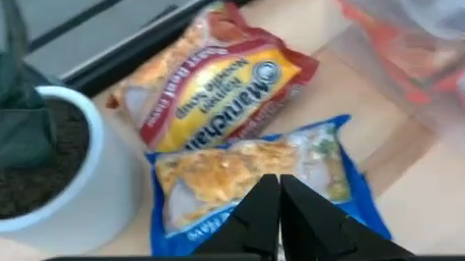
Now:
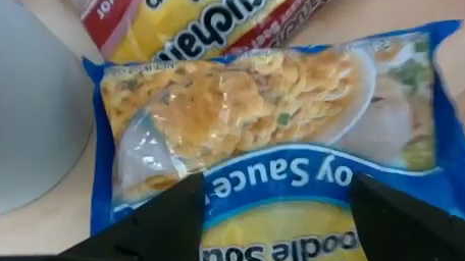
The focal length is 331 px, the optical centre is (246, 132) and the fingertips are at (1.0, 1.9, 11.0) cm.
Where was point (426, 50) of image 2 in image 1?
[332, 133]
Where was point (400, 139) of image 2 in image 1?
[323, 183]
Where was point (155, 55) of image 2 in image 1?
[181, 145]
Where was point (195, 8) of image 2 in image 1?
[204, 117]
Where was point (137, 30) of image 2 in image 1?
[171, 132]
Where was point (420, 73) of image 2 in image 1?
[330, 146]
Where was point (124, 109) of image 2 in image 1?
[170, 178]
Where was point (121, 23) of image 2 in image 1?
[162, 129]
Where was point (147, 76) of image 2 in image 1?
[182, 159]
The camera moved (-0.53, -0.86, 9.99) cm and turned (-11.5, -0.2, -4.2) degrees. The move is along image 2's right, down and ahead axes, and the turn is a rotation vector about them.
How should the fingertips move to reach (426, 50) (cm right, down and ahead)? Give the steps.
Same point in image 1: (332, 133)
Lens distortion: small
With the camera's turn undone = (332, 133) rotated by (11.5, 0.2, 4.2) degrees = (337, 72)
Disparity in x = 337 − 426 = -89 px
Pixels from centre = 337 − 246 = 91 px
Depth = (focal length × move right − pixels from centre × move ahead) ÷ disparity = (331 × (-0.53) − 91 × 9.99) ÷ (-89) = (-175.43 − 909.09) ÷ (-89) = -1084.52 ÷ (-89) = 12.2 cm
Right of the camera = (x − centre x) × depth ÷ focal length = (426 − 246) × 12.2 ÷ 331 = 6.6 cm
Down from the camera = (y − centre y) × depth ÷ focal length = (50 − 132) × 12.2 ÷ 331 = -3.0 cm
From the fingertips = (right, down, depth) − fingertips = (6.6, -3.0, 12.2) − (1.0, 1.9, 11.0) = (5.6, -4.9, 1.2) cm
Between the fingers? no
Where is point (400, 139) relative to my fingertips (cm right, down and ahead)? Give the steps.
Same point in image 1: (323, 183)
Lens distortion: small
With the camera's turn undone = (323, 183) rotated by (11.5, 0.2, 4.2) degrees = (322, 122)
Disparity in x = 322 − 400 = -78 px
Pixels from centre = 322 − 246 = 76 px
Depth = (focal length × move right − pixels from centre × move ahead) ÷ disparity = (331 × (-0.53) − 76 × 9.99) ÷ (-78) = (-175.43 − 759.24) ÷ (-78) = -934.67 ÷ (-78) = 12.0 cm
Right of the camera = (x − centre x) × depth ÷ focal length = (400 − 246) × 12.0 ÷ 331 = 5.6 cm
Down from the camera = (y − centre y) × depth ÷ focal length = (139 − 132) × 12.0 ÷ 331 = 0.3 cm
From the fingertips = (right, down, depth) − fingertips = (5.6, 0.3, 12.0) − (1.0, 1.9, 11.0) = (4.6, -1.6, 1.0) cm
Between the fingers? no
